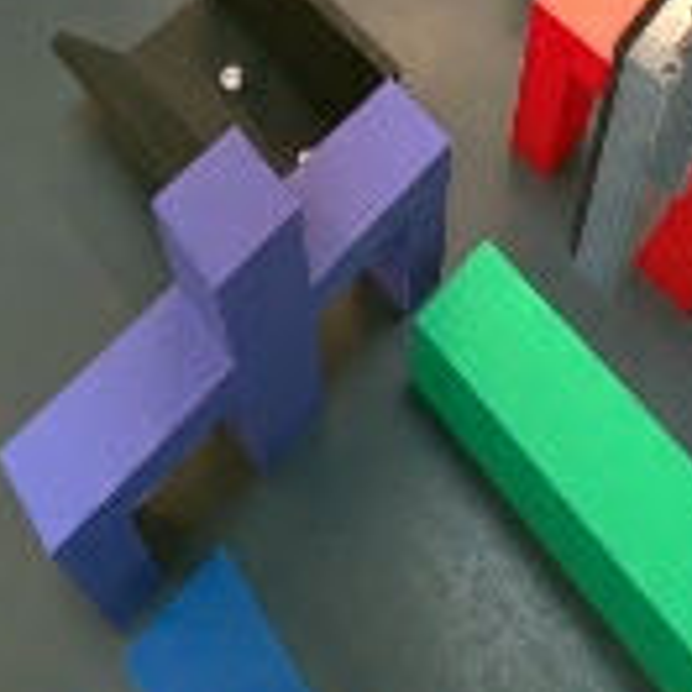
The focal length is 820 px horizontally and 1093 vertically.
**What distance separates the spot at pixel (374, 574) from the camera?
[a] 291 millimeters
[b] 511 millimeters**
a

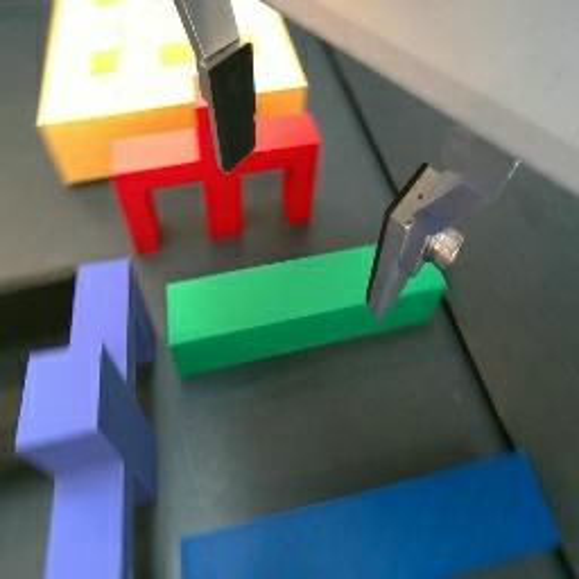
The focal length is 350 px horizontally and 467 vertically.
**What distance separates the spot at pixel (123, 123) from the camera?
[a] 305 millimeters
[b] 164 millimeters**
a

